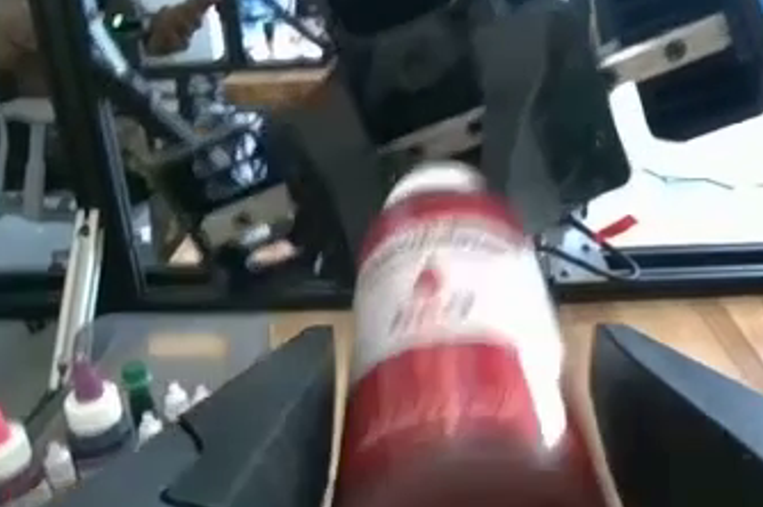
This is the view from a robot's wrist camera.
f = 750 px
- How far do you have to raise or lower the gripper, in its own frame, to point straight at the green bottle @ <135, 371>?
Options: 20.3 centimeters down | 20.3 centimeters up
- 20.3 centimeters down
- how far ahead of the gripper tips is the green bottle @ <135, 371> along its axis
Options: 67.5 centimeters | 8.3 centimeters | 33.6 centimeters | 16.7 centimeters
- 33.6 centimeters
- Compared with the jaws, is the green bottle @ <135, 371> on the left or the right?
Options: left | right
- left
